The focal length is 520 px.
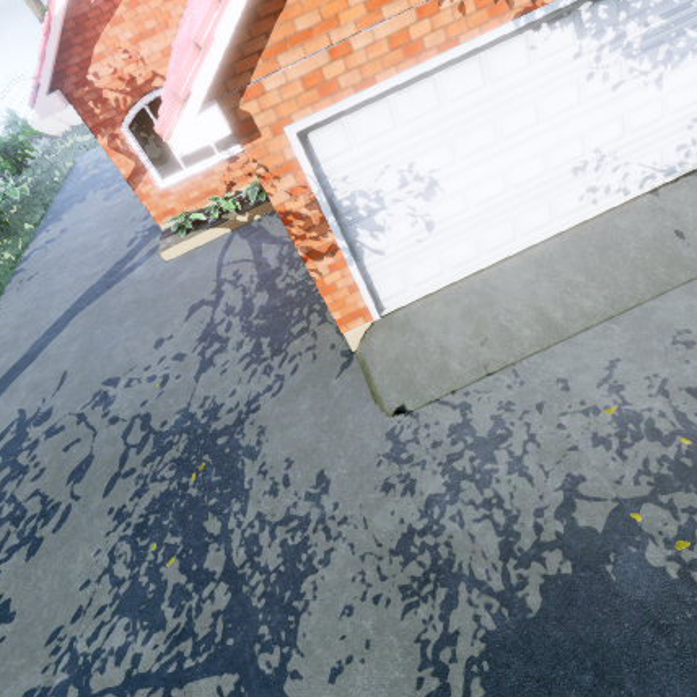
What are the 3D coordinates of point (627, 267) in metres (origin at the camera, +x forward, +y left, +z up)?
(5.74, -3.19, 0.93)

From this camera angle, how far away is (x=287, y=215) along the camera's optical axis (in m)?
5.36

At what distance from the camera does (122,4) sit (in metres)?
8.73

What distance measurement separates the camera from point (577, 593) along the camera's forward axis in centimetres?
394

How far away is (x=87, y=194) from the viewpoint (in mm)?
16246

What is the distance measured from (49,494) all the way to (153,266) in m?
5.17

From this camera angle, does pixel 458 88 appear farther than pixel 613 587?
Yes

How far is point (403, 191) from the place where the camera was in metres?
5.60

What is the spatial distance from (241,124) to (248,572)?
13.8 feet

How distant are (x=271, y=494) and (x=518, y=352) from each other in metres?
3.08

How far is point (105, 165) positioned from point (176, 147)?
15.9 meters

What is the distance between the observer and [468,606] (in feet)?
13.7

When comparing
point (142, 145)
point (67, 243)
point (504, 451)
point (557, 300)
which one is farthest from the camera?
point (67, 243)

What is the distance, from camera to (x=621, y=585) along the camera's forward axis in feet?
12.7

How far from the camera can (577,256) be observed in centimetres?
600

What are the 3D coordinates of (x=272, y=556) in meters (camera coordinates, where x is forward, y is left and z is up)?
(5.16, 0.71, -1.98)

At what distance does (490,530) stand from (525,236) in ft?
11.8

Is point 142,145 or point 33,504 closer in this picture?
point 33,504

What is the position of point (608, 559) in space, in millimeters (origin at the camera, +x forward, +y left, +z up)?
(4008, -2007, -1615)

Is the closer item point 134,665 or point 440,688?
point 440,688

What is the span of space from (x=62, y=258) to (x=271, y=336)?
8.25 meters

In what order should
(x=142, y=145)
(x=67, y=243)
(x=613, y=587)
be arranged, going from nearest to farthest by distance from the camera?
(x=613, y=587) < (x=142, y=145) < (x=67, y=243)

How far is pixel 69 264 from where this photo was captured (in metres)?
12.6
